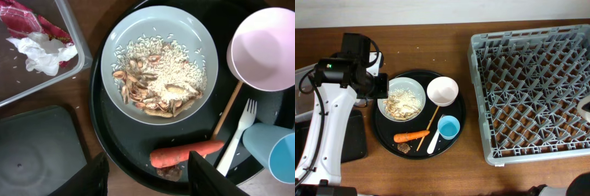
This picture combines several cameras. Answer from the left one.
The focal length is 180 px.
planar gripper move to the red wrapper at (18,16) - 8 inches to the left and 3 inches up.
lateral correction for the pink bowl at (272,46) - 8 inches to the right.
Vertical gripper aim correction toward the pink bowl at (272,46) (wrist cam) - Up.
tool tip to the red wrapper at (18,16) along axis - 9 inches.
